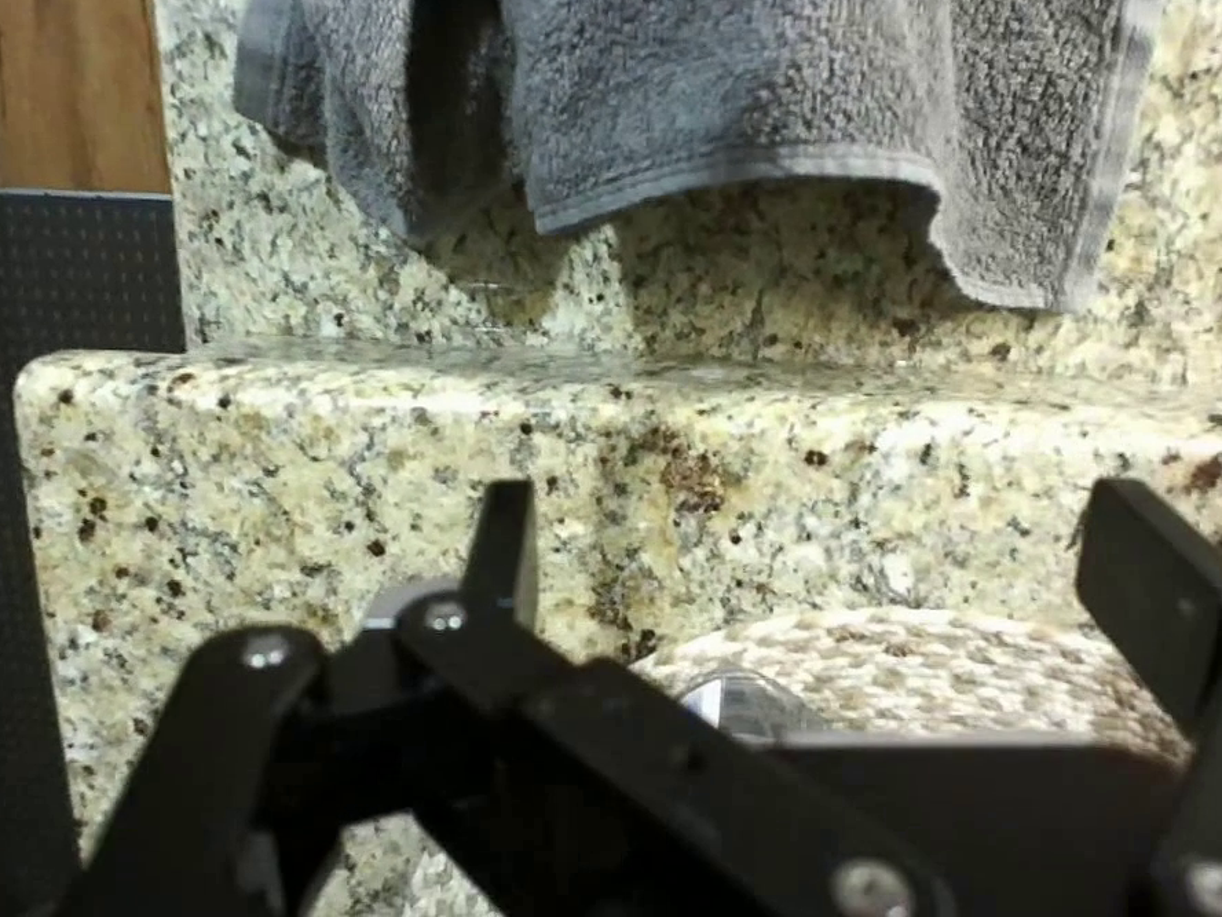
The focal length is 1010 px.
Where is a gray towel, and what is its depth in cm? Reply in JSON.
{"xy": [723, 54], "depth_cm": 26.2}
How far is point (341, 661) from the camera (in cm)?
11.5
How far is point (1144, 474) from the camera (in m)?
0.312
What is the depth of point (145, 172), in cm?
132.6
